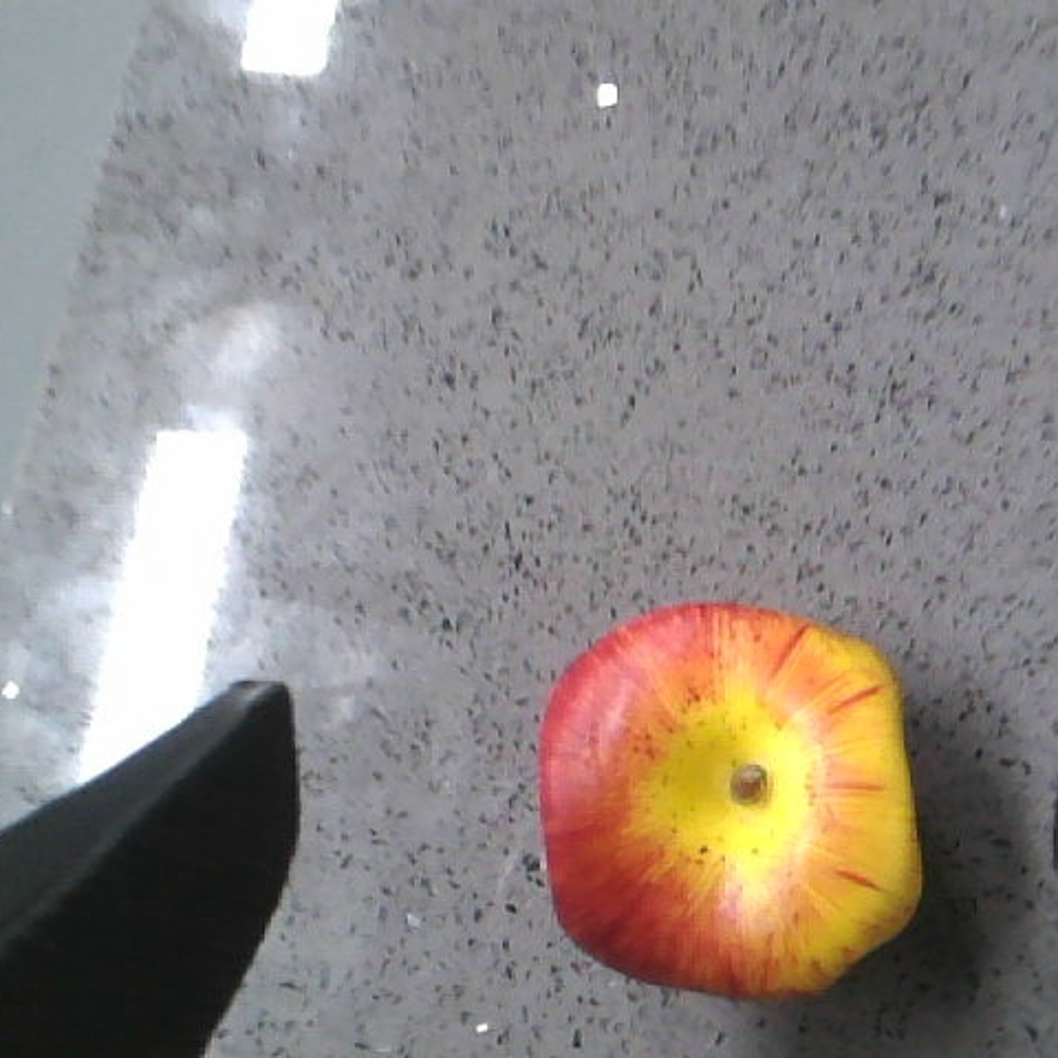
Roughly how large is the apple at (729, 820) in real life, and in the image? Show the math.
Actual span ≈ 6.0 cm
Edge pixels: (707, 602), (747, 997)
Span in pixels = √((747 - 707)² + (997 - 602)²) = 397 px
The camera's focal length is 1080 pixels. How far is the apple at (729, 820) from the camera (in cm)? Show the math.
Depth = focal length · actual span / span in pixels = 1080 · 6.0 / 397 = 16.3 cm
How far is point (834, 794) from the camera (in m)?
0.166
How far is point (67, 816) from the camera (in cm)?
8.6
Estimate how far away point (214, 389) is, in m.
0.259
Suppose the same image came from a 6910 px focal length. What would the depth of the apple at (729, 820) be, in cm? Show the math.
Depth = focal length · actual span / span in pixels = 6910 · 6.0 / 397 = 104.4 cm
